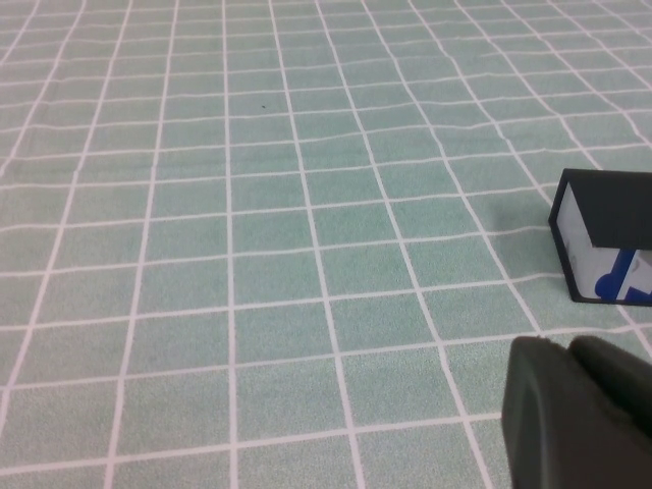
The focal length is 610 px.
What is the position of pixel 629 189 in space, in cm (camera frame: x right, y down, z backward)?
(15.4, -3.2, -31.0)

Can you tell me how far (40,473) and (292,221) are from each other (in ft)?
0.605

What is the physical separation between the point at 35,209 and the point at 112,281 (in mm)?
92

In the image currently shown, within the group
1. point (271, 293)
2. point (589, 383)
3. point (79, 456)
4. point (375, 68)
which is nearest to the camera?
point (589, 383)

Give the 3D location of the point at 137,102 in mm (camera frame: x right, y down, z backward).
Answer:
(-144, -118, -482)

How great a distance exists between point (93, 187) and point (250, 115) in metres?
0.131

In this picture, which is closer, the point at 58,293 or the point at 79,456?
the point at 79,456

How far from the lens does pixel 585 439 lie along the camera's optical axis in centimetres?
7.8

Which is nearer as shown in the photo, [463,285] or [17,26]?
[463,285]

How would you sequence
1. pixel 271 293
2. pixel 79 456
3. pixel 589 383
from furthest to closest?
pixel 271 293 > pixel 79 456 > pixel 589 383

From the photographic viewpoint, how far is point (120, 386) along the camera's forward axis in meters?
0.273

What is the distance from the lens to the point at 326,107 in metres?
0.471

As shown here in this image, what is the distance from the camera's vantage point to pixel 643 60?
524 millimetres

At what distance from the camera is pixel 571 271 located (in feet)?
1.048

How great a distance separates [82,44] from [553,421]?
593mm

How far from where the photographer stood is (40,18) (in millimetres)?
627

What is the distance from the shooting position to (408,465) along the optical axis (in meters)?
0.241

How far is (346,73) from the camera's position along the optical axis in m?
0.514

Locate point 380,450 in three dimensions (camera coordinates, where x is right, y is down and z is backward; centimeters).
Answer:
(2.3, 7.9, -24.6)

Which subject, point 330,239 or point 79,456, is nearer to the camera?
point 79,456

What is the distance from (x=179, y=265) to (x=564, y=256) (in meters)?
0.206

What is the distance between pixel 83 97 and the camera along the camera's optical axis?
1.609 ft

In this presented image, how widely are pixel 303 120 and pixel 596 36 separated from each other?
0.303 meters
